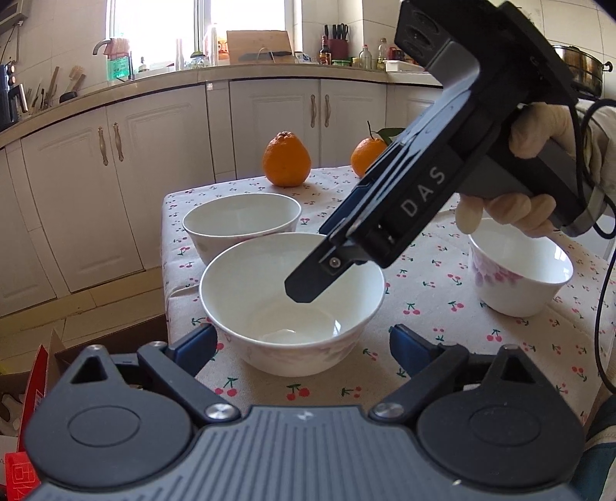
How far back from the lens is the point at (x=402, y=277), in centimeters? About 26.1 cm from the camera.
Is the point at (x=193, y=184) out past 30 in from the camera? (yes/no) yes
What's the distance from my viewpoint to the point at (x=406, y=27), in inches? I'd estimate 4.6 in.
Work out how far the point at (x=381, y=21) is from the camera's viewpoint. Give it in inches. Around 47.0 in.
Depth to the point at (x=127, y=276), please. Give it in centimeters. It's 103.9 cm away.
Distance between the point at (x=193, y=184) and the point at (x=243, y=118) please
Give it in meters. About 0.318 m, straight-line.
